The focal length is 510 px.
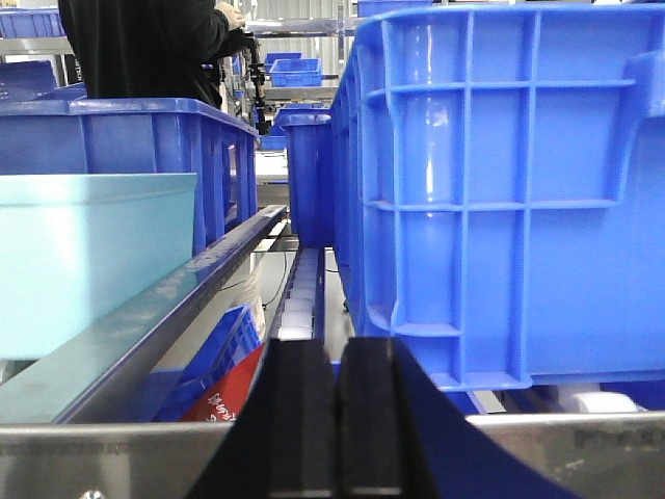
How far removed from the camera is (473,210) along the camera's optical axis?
0.229 m

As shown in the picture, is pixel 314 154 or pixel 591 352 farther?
pixel 314 154

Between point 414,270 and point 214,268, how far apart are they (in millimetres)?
285

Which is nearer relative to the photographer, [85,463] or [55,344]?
[85,463]

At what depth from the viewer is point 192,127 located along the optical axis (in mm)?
528

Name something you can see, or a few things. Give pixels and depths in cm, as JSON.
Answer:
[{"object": "blue bin", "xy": [94, 260], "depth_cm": 30.2}]

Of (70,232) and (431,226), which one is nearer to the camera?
(431,226)

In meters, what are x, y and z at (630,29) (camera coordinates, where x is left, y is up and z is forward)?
(-0.127, 0.086, 0.220)

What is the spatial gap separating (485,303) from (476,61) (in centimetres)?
10.7

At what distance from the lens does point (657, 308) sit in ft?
0.791

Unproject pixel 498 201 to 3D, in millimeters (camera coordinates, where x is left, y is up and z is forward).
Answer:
(-74, 14, 229)

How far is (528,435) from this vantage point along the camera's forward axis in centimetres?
19.3

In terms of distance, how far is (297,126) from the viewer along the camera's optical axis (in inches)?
25.05

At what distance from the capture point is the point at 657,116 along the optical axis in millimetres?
225

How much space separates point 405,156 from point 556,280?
0.303ft

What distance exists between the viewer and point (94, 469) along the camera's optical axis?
186mm

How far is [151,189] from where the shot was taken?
0.393 metres

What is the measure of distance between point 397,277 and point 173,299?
19.7cm
